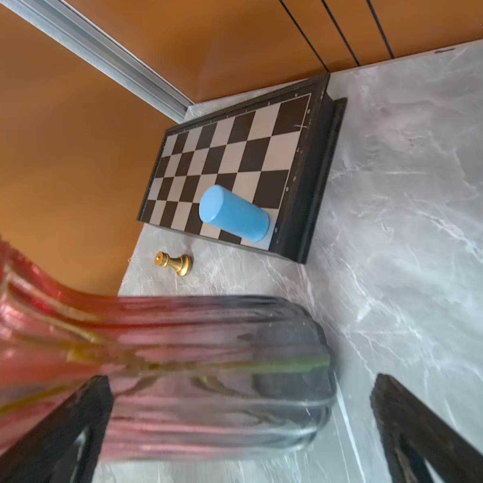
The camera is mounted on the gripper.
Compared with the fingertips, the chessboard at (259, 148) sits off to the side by 0.6 in right.
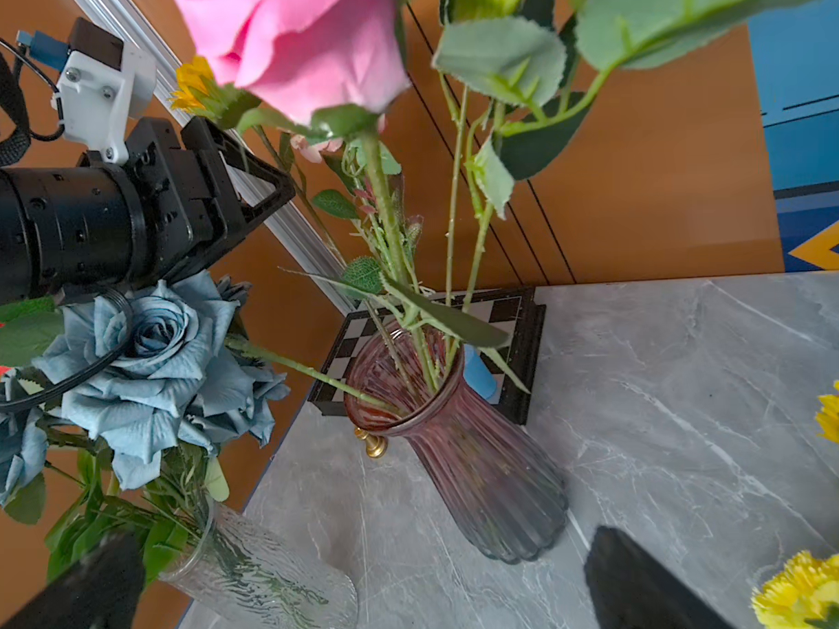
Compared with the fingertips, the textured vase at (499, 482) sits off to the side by 4.0 in right.
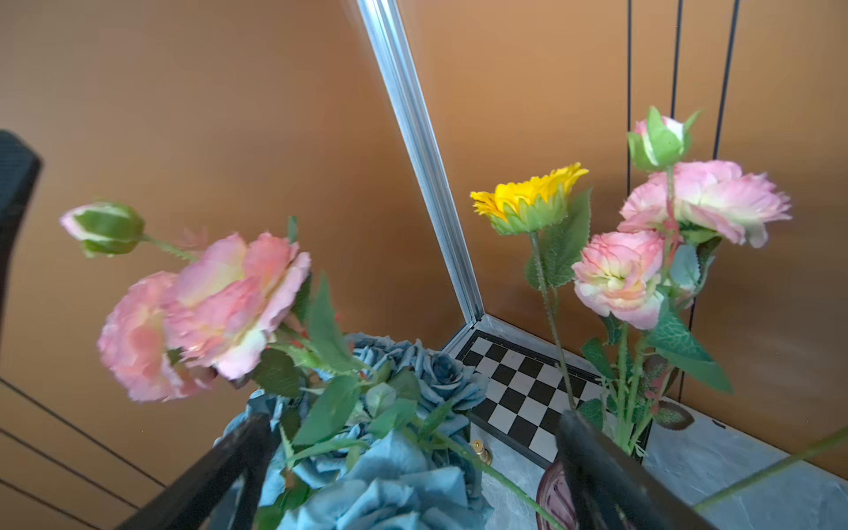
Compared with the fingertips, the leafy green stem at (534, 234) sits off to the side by 3.8 in right.
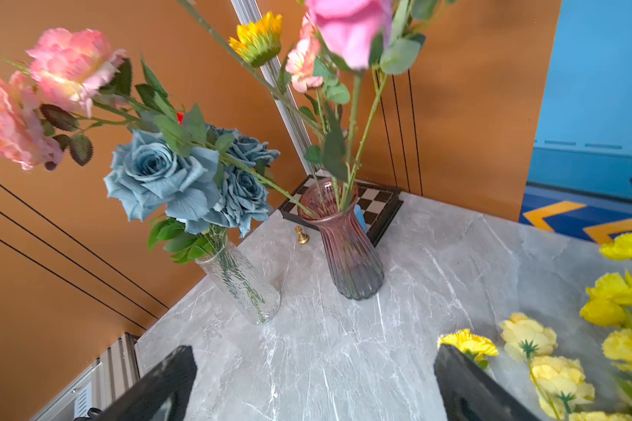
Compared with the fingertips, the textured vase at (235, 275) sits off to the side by 5.8 in left.
